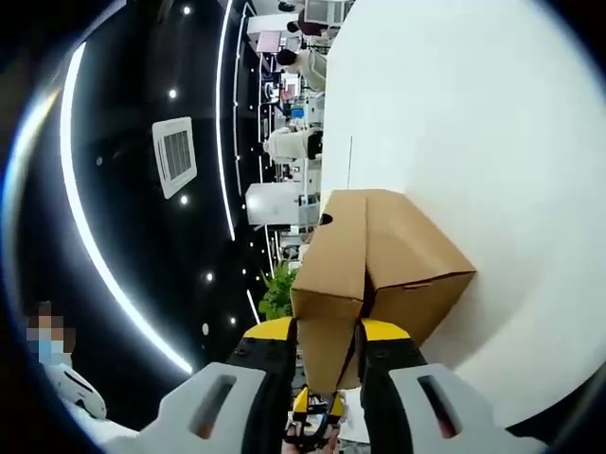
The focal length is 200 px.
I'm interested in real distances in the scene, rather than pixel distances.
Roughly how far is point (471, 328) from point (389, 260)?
0.281 ft

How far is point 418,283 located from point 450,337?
7.9cm

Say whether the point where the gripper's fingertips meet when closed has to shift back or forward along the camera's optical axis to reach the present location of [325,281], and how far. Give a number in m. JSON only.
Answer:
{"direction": "back", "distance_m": 0.023}

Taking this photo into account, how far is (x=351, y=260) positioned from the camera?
11.6 centimetres

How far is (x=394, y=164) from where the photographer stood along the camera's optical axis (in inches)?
7.45

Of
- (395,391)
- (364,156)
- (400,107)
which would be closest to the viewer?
(395,391)

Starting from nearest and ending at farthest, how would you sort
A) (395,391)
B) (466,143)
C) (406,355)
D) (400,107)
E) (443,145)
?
1. (395,391)
2. (406,355)
3. (466,143)
4. (443,145)
5. (400,107)

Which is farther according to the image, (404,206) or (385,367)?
(404,206)

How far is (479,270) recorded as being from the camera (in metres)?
0.10

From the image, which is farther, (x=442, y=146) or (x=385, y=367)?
(x=442, y=146)

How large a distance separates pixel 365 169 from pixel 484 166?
0.18 meters

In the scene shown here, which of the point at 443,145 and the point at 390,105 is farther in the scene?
the point at 390,105

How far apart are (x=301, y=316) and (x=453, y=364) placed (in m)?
0.14

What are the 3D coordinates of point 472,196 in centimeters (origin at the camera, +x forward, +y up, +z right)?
(10.0, 2.3, 10.0)

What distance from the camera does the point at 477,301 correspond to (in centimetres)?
9.7

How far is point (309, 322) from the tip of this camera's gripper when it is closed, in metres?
0.03

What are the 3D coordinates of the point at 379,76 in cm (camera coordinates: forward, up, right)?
(17.5, 18.2, 7.1)

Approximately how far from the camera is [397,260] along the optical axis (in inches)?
4.45

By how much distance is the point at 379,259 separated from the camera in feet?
0.38

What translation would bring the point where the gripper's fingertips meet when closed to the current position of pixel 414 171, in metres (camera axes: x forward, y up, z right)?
(0.031, 0.108, 0.074)

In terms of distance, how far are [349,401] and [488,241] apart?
0.54 m

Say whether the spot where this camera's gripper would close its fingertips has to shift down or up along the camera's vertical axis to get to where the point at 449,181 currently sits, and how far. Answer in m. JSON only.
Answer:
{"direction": "up", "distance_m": 0.091}

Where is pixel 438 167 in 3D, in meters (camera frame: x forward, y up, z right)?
(0.128, 0.048, 0.092)

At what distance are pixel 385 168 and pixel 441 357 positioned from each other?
0.659 feet

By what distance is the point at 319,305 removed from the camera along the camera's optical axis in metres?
0.10

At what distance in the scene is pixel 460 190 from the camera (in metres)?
0.11

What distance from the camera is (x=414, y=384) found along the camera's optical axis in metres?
0.05
